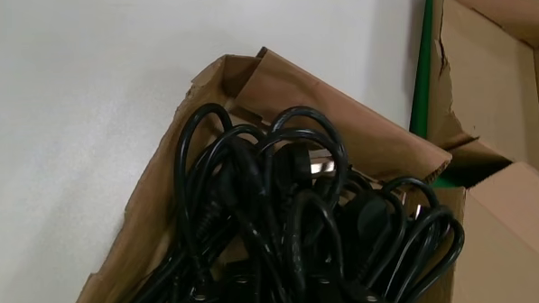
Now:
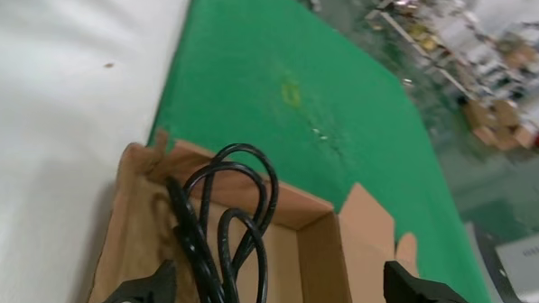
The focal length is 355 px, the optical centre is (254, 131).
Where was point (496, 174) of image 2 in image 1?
out of view
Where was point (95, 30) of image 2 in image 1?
out of view
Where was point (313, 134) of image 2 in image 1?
out of view
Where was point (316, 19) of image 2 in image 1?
out of view
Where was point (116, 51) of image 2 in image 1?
out of view
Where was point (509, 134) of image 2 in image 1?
out of view
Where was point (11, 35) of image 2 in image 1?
out of view
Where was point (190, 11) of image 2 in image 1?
out of view
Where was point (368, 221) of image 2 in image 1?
out of view
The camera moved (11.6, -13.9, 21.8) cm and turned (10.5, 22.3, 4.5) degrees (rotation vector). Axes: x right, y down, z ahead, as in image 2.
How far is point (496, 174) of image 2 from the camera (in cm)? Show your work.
Match in image 1: out of view, so can't triangulate
Depth ~ 384.1 cm
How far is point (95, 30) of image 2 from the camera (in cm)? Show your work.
Match in image 1: out of view, so can't triangulate
Depth ~ 34.9 cm
